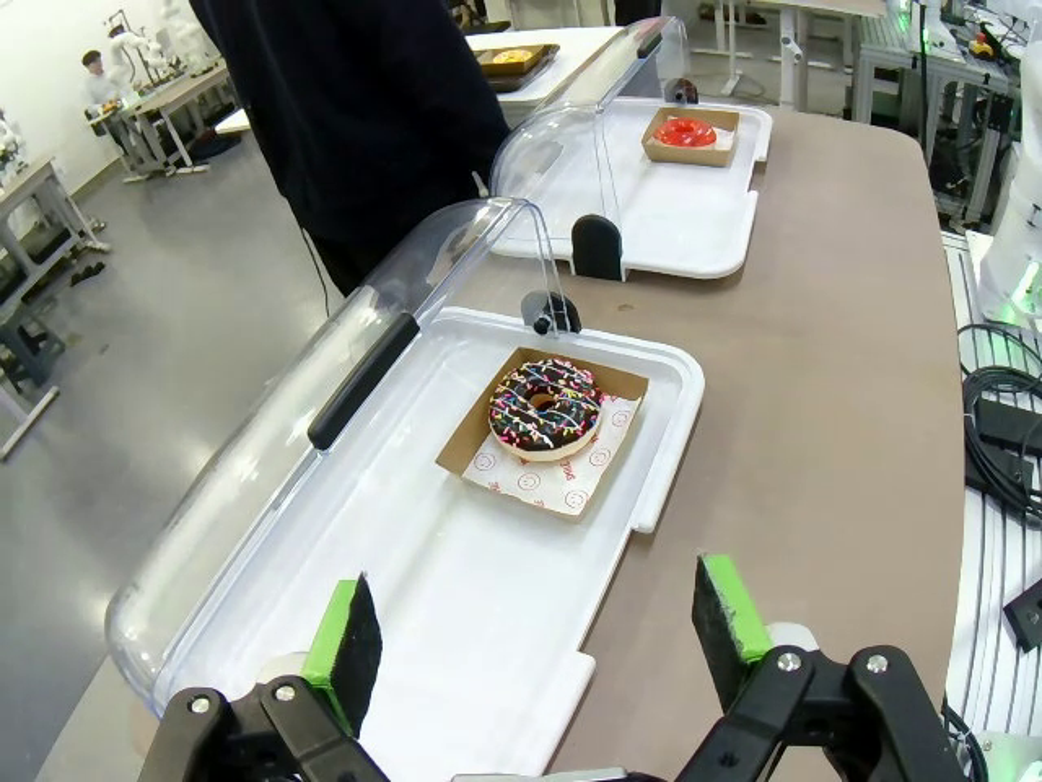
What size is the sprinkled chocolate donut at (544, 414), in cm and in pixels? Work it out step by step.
Real size ≈ 8.9 cm
Edge pixels: (490, 409), (599, 409)
Apparent size = 599 - 490 = 109 px
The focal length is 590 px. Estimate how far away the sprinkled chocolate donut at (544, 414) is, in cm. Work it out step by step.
Distance from the camera = focal length * real size / apparent size = 590 * 8.9 / 109 = 48.2 cm
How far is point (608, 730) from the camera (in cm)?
34.0
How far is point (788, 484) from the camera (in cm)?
43.2
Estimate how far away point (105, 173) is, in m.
3.918
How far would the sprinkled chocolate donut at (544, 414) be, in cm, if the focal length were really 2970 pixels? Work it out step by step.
Distance from the camera = focal length * real size / apparent size = 2970 * 8.9 / 109 = 242.5 cm
